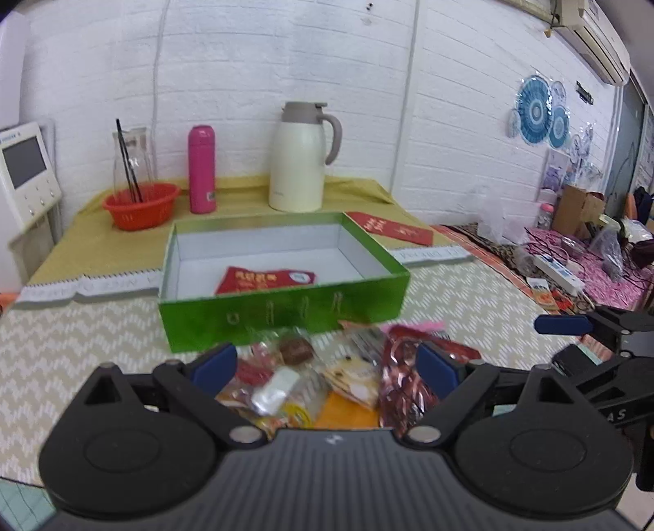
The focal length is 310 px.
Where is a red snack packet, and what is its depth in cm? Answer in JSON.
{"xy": [239, 279], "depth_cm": 39.4}
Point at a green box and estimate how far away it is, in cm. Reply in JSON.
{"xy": [359, 284], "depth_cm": 32.5}
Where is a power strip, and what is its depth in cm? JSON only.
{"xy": [562, 275], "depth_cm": 72.5}
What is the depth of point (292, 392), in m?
0.233
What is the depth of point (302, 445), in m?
0.056
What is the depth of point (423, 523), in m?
0.033
